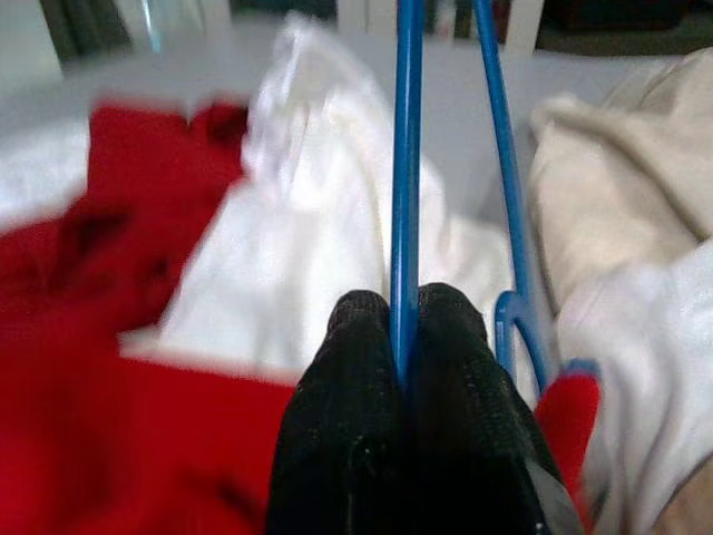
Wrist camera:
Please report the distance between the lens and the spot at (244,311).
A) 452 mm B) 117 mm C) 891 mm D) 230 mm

D

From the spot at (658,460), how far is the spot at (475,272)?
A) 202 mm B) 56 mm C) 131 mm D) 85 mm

C

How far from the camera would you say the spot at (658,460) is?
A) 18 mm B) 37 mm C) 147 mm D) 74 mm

C

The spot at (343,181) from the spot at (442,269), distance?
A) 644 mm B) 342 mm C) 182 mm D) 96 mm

D

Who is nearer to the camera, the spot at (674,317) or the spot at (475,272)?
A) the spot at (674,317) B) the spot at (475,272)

A

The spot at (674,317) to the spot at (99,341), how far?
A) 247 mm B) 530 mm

A

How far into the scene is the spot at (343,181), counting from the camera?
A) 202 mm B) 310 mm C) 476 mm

B

